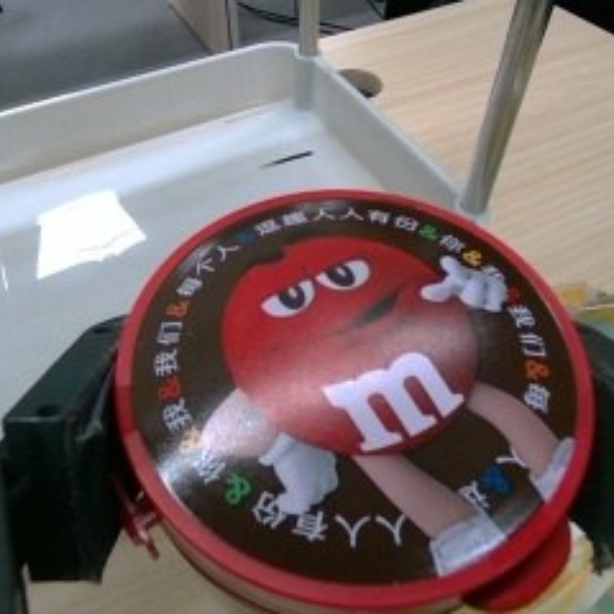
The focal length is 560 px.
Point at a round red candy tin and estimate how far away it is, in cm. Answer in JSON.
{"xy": [354, 405], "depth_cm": 7.5}
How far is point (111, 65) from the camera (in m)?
1.87
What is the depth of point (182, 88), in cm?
34.4
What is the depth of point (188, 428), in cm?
7.3
